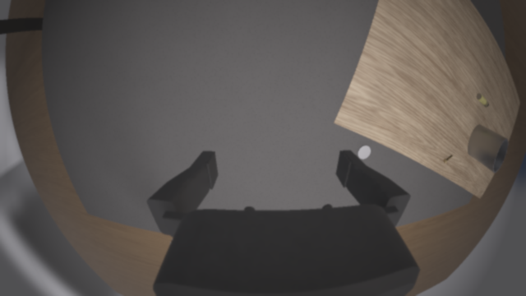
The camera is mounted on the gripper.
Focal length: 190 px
**Verify: TCP axis passes within 40 mm of pixel 240,43.
[A] No
[B] Yes**
[A]

**Please state the horizontal and vertical adjustment that aligns the gripper's axis with pixel 149,61.
[A] 163 mm left, 95 mm up
[B] 163 mm right, 95 mm up
[C] 163 mm left, 95 mm down
[D] 163 mm right, 95 mm down**
[A]

**Along the gripper's pointing direction, would the coin lie beyond a 200 mm advance?
[A] Yes
[B] No**
[B]

**How much should the hand move in the plane perpendicular to the gripper's axis to point right at pixel 63,113?
[A] 429 mm right, 45 mm up
[B] 429 mm right, 45 mm down
[C] 429 mm left, 45 mm up
[D] 429 mm left, 45 mm down**
[C]

**What's the depth to pixel 63,113?
[A] 387 mm
[B] 227 mm**
[B]

**Going 200 mm along the direction the fingers point: short of pixel 240,43 still?
[A] Yes
[B] No**
[B]

**How much farther forward along the approach axis is pixel 149,61 than the fingertips?
[A] 31 mm
[B] 174 mm
[C] 55 mm
[D] 98 mm**
[D]

**how far is the coin off the gripper centerline, left or right?
[A] 130 mm left
[B] 130 mm right**
[B]

